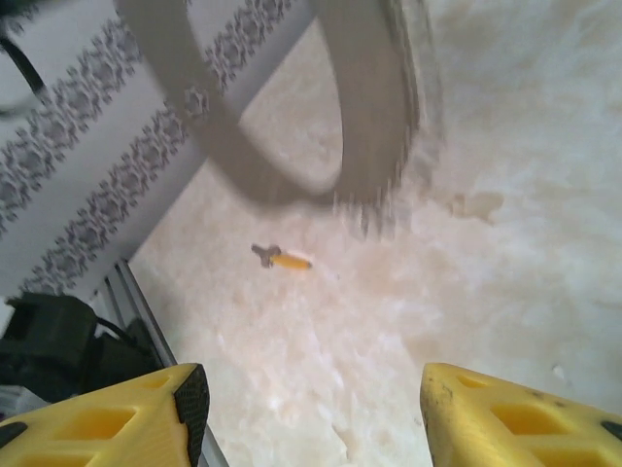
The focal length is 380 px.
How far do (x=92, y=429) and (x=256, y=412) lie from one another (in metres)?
0.265

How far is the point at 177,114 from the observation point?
68.1 cm

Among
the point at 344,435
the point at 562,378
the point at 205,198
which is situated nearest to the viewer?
the point at 562,378

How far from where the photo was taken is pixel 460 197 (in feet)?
0.986

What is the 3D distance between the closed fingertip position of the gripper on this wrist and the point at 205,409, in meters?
0.028

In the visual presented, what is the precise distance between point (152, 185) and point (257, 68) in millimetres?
299

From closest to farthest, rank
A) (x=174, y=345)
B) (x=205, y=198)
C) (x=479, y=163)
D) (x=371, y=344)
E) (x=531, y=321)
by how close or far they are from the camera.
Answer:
1. (x=531, y=321)
2. (x=371, y=344)
3. (x=479, y=163)
4. (x=174, y=345)
5. (x=205, y=198)

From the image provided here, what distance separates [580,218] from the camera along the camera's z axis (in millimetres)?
236

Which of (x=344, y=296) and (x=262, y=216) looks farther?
(x=262, y=216)

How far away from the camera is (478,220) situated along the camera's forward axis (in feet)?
0.918

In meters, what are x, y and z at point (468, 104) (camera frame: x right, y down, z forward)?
(0.144, -0.122, 0.347)

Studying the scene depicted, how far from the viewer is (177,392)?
0.252 ft

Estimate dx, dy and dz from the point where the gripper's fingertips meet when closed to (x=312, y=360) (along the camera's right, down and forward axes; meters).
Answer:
(0.000, 0.063, 0.213)

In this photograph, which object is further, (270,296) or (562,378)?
(270,296)

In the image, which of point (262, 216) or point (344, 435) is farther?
point (262, 216)

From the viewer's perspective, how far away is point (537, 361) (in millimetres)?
210

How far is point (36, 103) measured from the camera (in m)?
0.566

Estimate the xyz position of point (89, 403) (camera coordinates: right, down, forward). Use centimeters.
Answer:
(-4.2, 3.1, 7.2)

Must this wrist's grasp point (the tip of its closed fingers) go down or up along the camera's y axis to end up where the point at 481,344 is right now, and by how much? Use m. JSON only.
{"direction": "down", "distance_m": 0.030}

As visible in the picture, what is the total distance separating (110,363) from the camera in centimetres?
39.4

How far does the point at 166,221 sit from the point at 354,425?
20.01 inches

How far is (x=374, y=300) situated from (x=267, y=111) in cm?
43.1

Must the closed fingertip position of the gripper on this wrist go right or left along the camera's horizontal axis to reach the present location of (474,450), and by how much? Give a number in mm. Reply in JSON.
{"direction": "right", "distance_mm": 27}

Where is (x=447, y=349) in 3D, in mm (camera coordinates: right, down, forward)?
(88, 72, 245)

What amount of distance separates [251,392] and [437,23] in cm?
45.2

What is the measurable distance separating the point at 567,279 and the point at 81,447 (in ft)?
0.813

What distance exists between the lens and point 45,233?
2.032 ft
